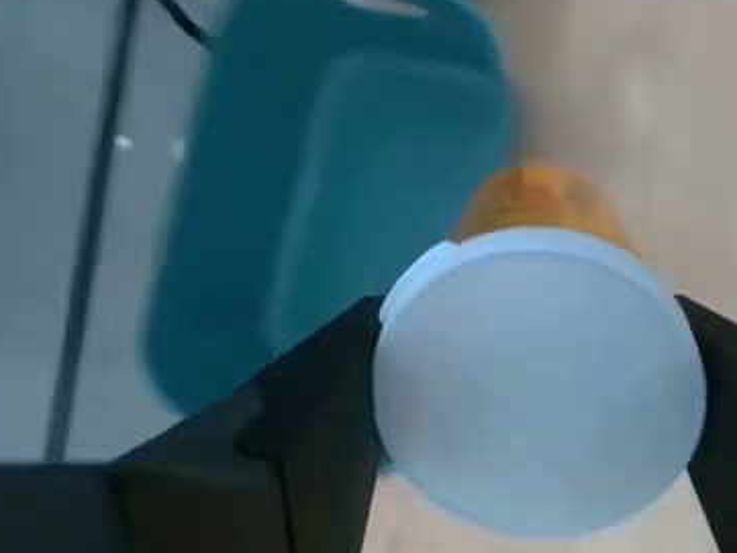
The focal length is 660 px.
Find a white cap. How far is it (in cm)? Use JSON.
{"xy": [539, 380], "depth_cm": 8.6}
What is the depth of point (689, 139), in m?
0.296
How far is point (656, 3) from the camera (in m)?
0.305
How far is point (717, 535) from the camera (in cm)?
8.6
